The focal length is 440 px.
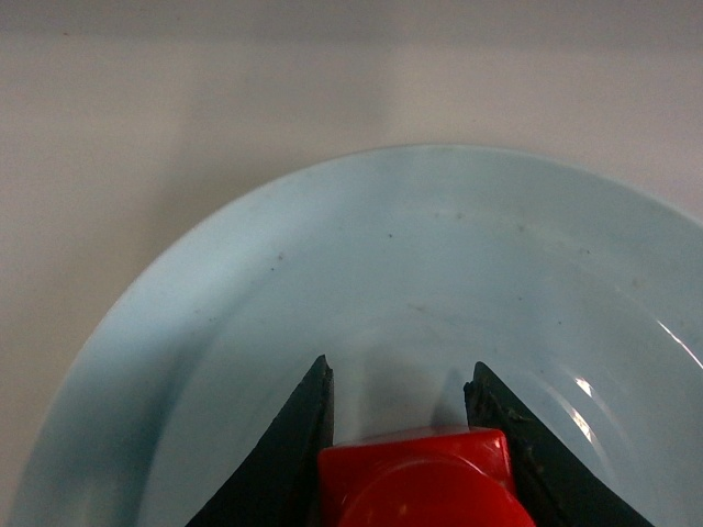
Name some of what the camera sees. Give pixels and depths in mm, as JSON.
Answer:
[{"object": "red block", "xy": [423, 483], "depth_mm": 63}, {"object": "blue plate", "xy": [220, 328], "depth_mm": 126}]

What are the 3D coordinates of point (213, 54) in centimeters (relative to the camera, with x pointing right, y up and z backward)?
(-5.9, 8.8, -17.9)

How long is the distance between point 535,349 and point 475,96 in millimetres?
92

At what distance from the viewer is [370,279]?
12.7 centimetres

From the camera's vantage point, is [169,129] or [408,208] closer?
[408,208]

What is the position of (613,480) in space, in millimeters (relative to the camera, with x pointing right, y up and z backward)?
(61, -50, -104)

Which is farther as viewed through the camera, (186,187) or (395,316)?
(186,187)

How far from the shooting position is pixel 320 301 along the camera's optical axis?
0.413 ft

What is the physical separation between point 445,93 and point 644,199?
0.248ft

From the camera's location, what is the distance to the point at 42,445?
0.102 m

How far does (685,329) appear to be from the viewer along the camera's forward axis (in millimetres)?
112

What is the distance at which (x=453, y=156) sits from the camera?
5.02 inches

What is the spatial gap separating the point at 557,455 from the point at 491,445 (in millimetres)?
11

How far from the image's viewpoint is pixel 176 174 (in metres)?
0.156

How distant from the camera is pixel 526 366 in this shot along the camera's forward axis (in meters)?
0.115

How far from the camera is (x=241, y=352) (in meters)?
0.123

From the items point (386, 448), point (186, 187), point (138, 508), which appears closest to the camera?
point (386, 448)

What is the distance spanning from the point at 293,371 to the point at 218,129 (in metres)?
0.097
